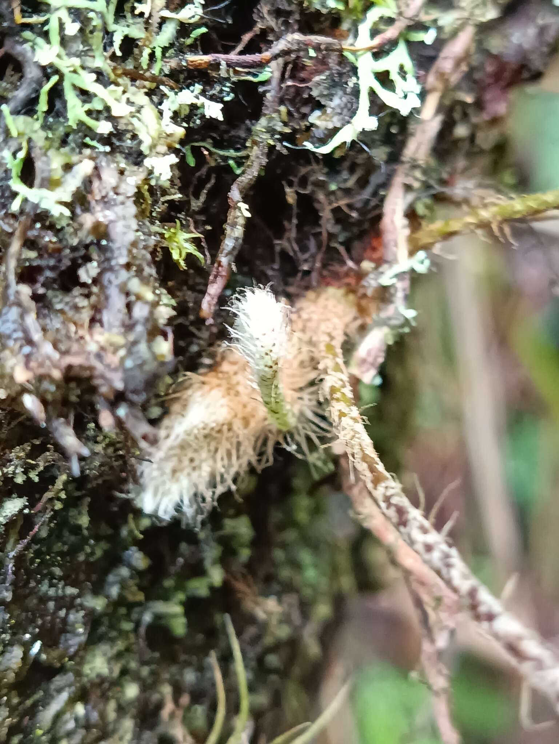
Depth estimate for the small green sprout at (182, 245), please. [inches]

About 3.7 in

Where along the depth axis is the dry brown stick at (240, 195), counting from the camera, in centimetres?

About 9.2 cm

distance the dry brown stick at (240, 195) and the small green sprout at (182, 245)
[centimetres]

About 1.0 cm

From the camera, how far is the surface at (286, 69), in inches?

About 3.6 in

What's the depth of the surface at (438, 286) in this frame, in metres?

About 0.120 m

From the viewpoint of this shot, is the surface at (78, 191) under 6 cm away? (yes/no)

No

